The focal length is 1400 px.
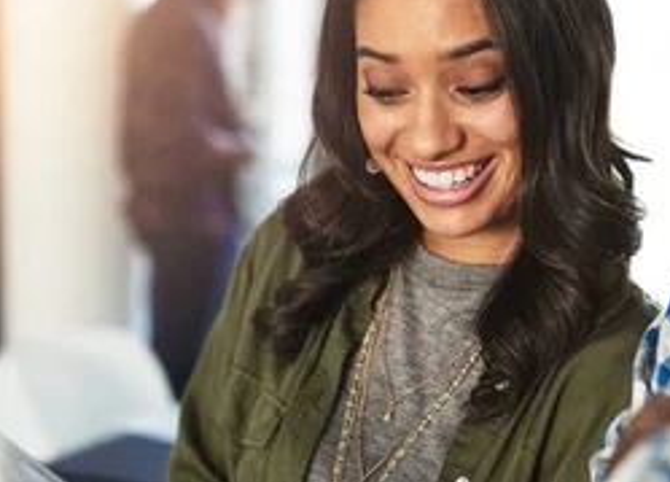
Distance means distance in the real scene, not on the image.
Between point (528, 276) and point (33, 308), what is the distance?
140 inches

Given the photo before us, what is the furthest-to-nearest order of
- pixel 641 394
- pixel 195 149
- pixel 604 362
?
pixel 195 149 → pixel 604 362 → pixel 641 394

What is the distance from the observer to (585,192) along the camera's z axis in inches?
53.5

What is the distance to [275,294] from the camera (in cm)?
152

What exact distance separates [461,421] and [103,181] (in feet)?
11.8

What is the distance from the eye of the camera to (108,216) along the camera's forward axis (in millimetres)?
4826

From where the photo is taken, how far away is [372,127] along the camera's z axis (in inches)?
55.2

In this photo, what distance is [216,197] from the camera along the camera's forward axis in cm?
467

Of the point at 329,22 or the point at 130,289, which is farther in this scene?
the point at 130,289

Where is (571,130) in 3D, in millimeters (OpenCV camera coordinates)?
(232, -108, 1357)

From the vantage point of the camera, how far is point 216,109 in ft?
15.0

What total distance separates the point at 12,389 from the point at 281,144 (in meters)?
1.82

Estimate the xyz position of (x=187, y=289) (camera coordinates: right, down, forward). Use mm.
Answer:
(-511, 169, 4888)

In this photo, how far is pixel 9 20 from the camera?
4.61 m

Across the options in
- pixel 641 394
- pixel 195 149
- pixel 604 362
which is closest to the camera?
pixel 641 394

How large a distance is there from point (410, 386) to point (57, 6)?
3462 mm

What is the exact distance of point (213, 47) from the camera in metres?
4.47

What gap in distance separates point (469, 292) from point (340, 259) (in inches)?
5.8

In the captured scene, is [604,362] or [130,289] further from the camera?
[130,289]

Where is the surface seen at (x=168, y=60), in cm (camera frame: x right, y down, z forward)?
(-52, -57, 446)

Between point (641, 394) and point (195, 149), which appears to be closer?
point (641, 394)

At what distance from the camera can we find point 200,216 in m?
4.64

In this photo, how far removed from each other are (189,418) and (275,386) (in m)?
0.16
